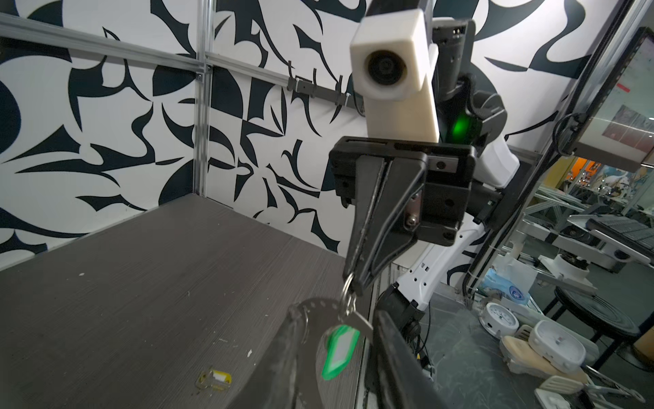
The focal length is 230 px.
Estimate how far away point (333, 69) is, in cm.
66.6
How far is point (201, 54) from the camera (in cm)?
72.8
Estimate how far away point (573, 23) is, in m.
0.515
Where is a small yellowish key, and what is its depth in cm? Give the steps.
Pixel: (214, 379)
Edge pixels: (197, 379), (231, 379)
Apparent size = 231 − 197 = 34 px
Actual size ≈ 5.4 cm
Distance = focal length × actual size / apparent size = 230 × 5.4 / 34 = 36.5 cm
